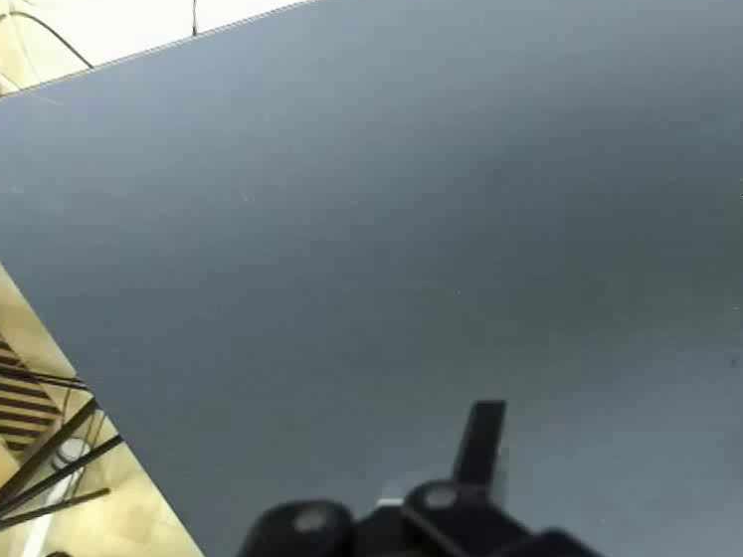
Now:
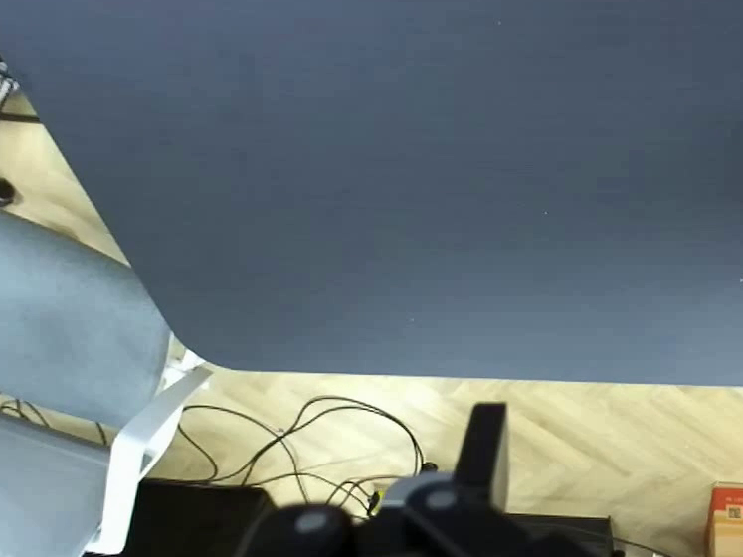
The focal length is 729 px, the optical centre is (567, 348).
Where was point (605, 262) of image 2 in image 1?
[662, 546]
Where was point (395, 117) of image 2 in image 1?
hidden
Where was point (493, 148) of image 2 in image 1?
[560, 485]
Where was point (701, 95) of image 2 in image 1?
[709, 418]
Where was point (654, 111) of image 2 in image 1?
[677, 435]
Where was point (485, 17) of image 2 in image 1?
[542, 403]
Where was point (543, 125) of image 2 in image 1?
[596, 462]
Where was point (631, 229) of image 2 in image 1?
[678, 518]
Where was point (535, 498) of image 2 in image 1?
out of view
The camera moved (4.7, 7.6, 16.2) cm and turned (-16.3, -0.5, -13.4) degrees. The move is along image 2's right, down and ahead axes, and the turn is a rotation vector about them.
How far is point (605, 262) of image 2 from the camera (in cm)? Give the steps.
Match in image 1: (662, 546)
Lens distortion: small
With the camera's turn undone = (662, 546) rotated by (16.3, 0.5, 13.4) degrees = (642, 352)
Disparity in y = 352 - 262 = 90 px
Pixels from centre = 352 - 348 = 4 px
Depth = (focal length * move down - pixels from centre * move ahead) / disparity = (729 * 7.6 - 4 * 16.2) / 90 = (5540.4 - 64.8) / 90 = 5475.6 / 90 = 60.8 cm
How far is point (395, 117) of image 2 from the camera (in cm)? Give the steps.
Match in image 1: hidden, so can't triangulate
Estimated depth: about 53.1 cm
